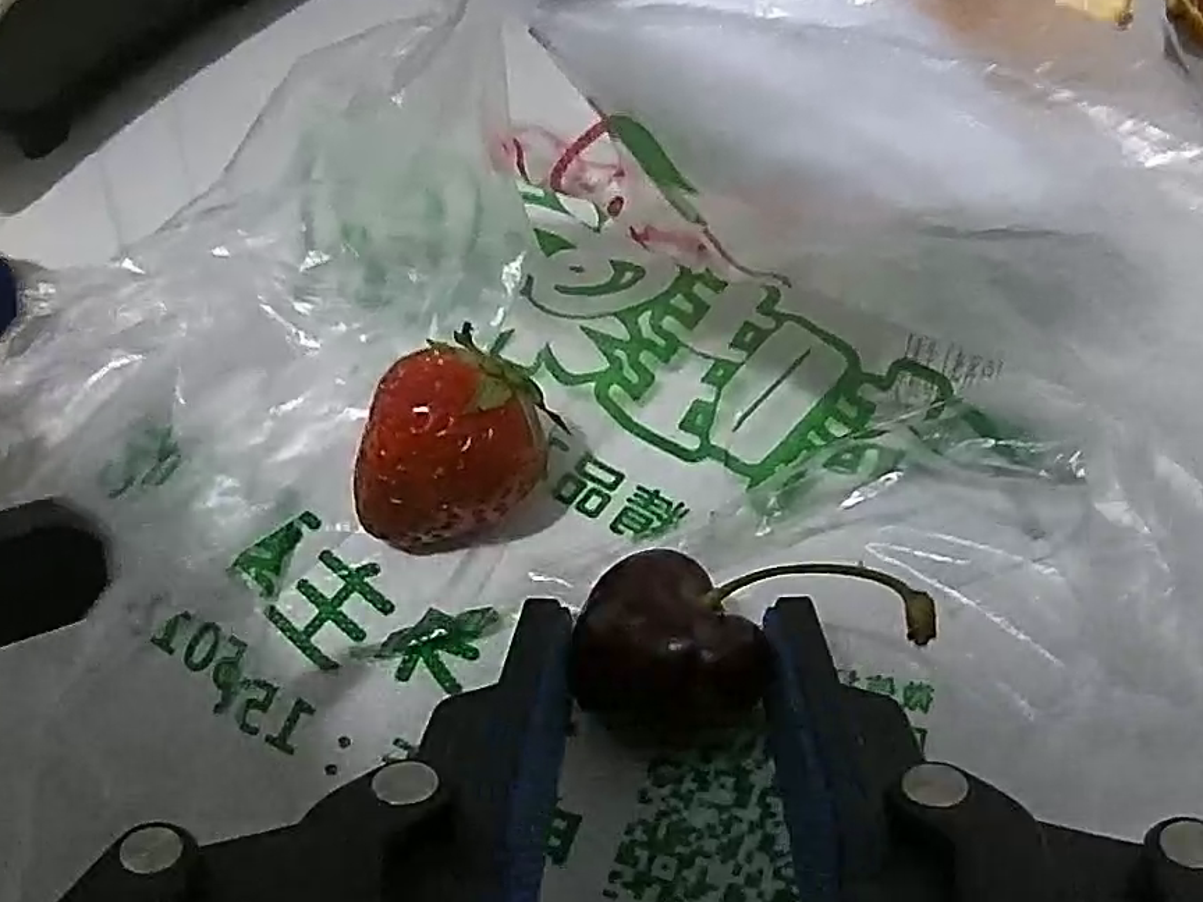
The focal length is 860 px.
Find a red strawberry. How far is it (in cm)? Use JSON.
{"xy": [449, 448], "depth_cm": 13.4}
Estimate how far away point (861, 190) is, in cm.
11.1
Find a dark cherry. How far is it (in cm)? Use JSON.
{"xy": [671, 653], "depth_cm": 11.2}
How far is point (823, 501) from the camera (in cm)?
14.9
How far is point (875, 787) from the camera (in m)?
0.079
